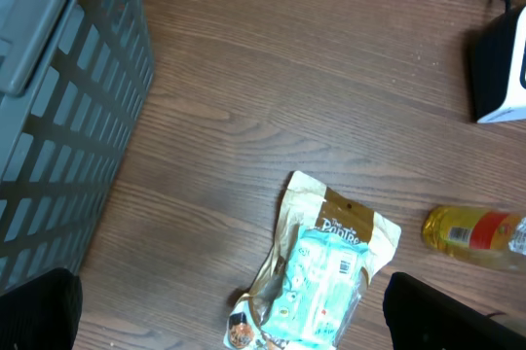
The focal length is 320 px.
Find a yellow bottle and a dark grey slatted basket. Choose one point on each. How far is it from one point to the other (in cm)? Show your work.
Yellow bottle: at (484, 236), depth ≈ 31.1 cm
Dark grey slatted basket: at (66, 139), depth ≈ 21.5 cm
Gap in the image plane ≈ 37.5 cm
Depth gap = 31.1 - 21.5 = 9.6 cm
Distance = sqrt(gap in the image plane^2 + depth gap^2) = sqrt(37.5^2 + 9.6^2) = 38.7 cm
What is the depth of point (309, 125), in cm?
40.1
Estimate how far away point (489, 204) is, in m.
0.397
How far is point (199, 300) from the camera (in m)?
0.387
